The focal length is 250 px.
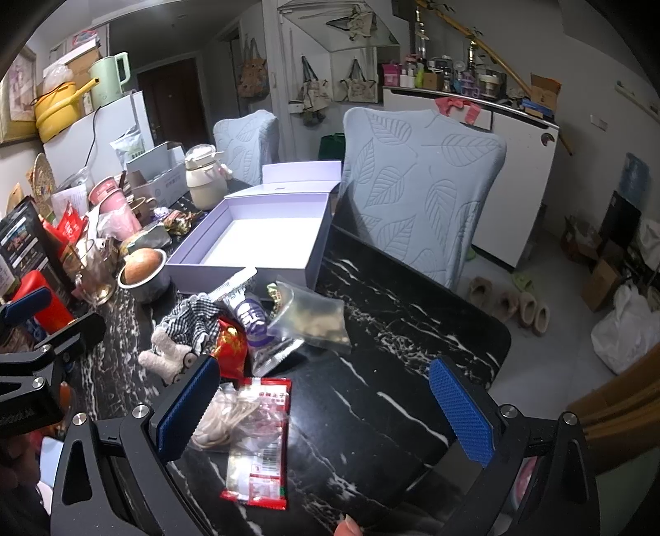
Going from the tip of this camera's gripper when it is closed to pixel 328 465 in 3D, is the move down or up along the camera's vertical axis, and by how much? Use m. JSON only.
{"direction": "down", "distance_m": 0.128}

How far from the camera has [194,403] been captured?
0.08 m

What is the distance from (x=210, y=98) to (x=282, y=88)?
1985 mm

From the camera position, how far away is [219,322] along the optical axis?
0.26 meters

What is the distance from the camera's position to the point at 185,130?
2.83 meters

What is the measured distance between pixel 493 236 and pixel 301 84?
1.88m

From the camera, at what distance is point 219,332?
10.36 inches

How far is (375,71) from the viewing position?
1923mm

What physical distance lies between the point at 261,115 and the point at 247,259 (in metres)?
0.59

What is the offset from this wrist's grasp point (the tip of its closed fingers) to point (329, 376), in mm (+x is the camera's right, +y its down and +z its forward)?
(3, 63, 124)

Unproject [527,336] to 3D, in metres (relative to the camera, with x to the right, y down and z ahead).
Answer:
(1.083, 0.295, 1.018)

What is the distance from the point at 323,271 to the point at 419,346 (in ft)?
0.58

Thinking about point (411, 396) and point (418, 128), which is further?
point (418, 128)

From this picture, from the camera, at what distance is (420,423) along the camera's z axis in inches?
8.08

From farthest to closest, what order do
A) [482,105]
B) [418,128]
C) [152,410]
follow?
1. [482,105]
2. [418,128]
3. [152,410]

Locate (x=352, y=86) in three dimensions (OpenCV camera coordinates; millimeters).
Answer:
(255, -1870, 1905)

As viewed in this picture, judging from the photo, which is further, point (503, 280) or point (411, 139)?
point (503, 280)

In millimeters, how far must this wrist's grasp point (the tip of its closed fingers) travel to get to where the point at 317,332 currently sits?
137

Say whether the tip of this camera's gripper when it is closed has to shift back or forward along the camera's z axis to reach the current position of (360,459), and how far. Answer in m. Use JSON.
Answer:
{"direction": "forward", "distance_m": 0.057}

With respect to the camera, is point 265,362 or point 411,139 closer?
point 265,362

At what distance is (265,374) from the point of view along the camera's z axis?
0.25 meters

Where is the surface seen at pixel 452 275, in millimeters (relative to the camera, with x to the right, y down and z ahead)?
(296, -15, 539)

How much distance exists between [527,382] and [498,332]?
1.02m

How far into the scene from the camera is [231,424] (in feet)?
0.62

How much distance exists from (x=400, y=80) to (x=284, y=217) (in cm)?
153.5

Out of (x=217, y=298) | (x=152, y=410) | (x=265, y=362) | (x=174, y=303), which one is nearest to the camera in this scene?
(x=152, y=410)

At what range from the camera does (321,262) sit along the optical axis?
384 millimetres
